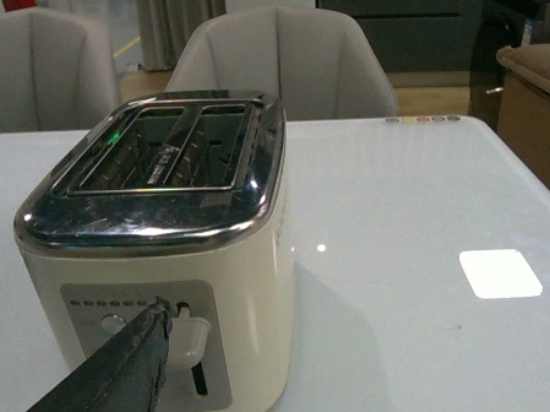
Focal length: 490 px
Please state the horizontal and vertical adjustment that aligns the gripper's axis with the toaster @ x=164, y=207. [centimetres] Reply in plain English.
It's 9.1 cm left and 7.3 cm down.
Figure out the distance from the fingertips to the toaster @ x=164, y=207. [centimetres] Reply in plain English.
Roughly 19.6 cm.
